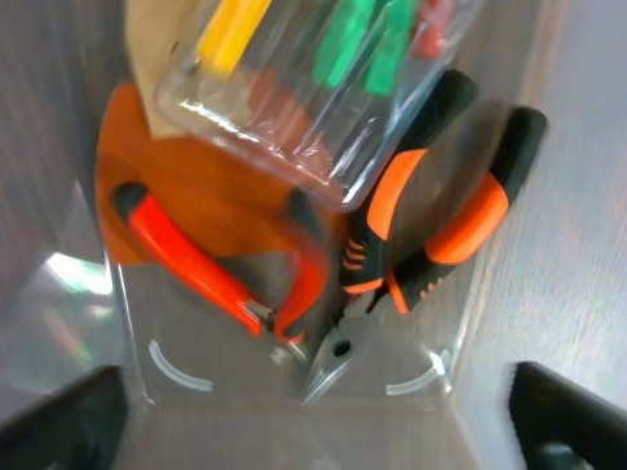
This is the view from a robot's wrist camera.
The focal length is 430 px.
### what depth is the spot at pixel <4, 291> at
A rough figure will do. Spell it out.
Twenty centimetres.

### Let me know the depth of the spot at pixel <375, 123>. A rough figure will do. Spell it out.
Thirteen centimetres.

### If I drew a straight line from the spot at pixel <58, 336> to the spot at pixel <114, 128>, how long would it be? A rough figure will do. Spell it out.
Twelve centimetres.

